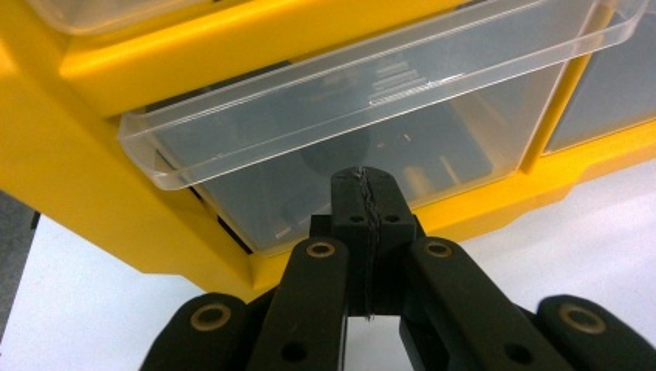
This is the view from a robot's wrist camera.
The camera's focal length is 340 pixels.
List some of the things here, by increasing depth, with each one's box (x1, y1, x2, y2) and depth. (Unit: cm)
1. yellow plastic storage cabinet: [0, 0, 654, 300]; 6.3 cm
2. clear plastic drawer: [119, 0, 647, 252]; 9.6 cm

